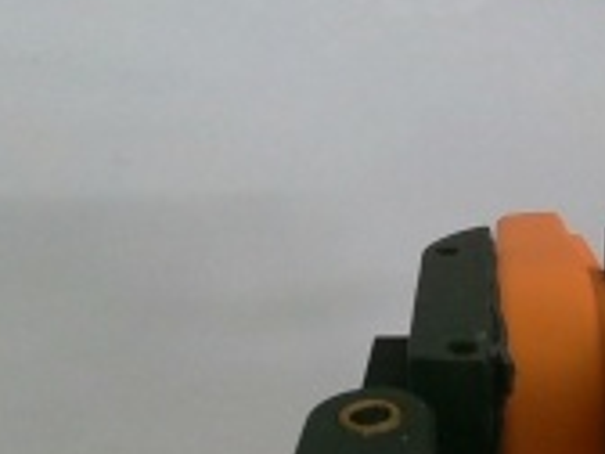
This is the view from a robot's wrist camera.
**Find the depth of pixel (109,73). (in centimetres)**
25.6cm

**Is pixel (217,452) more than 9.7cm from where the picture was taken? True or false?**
True

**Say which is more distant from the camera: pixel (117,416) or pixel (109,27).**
Pixel (109,27)

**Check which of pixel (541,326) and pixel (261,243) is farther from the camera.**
Pixel (261,243)

